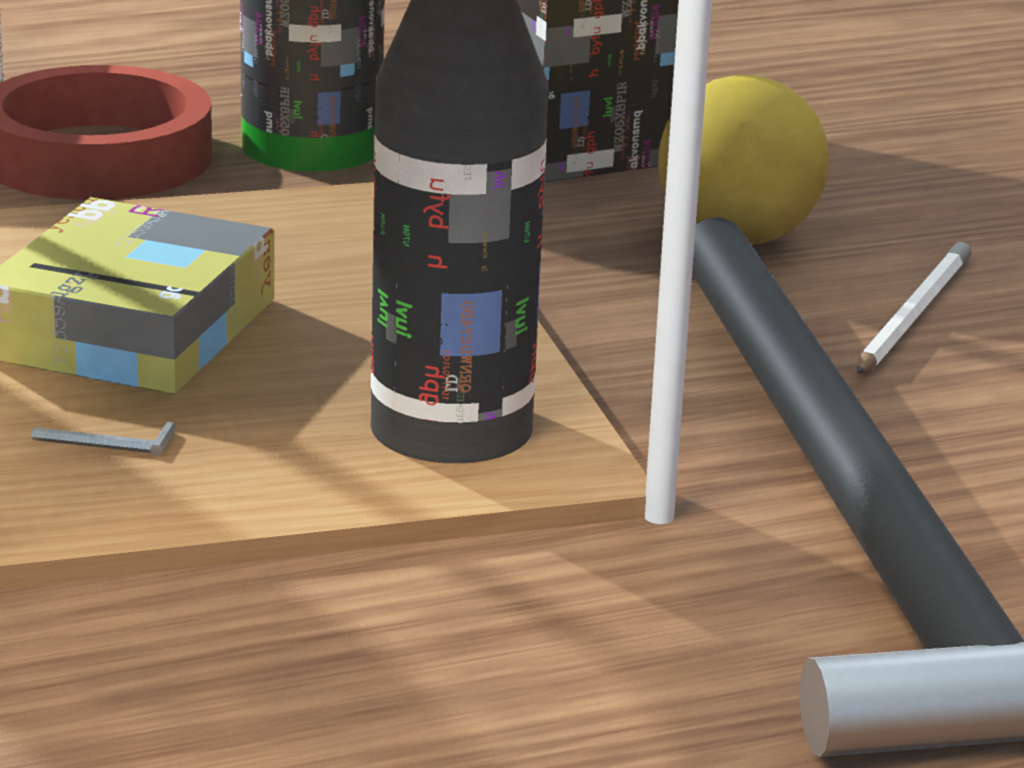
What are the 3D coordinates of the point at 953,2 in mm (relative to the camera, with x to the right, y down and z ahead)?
(225, -195, 1326)

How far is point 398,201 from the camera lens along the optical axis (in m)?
0.804

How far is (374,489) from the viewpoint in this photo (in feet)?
2.684

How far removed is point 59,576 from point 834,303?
341 mm

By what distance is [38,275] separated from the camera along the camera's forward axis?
34.89 inches

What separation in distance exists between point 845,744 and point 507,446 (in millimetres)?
187

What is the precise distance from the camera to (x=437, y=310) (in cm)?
81.2

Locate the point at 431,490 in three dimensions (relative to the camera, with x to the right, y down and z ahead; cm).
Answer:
(-2.5, 3.4, 81.9)

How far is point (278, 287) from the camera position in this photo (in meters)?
0.955

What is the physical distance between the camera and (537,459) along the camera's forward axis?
84.1cm

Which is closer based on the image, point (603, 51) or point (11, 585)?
point (11, 585)

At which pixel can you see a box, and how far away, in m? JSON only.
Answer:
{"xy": [133, 293], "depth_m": 0.876}

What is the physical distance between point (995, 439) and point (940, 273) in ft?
0.408

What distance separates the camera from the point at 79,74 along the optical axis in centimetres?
111.0

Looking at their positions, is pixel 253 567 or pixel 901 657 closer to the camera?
pixel 901 657

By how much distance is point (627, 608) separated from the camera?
30.46 inches

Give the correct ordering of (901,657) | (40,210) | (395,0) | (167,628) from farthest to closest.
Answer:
(395,0) > (40,210) > (167,628) > (901,657)

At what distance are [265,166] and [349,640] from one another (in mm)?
377
